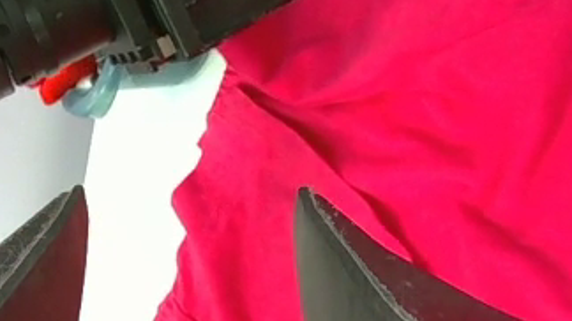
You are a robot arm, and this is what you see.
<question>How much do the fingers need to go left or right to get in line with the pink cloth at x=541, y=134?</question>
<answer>right by 0.132 m</answer>
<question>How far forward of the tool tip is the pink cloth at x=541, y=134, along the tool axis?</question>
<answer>about 0.080 m</answer>
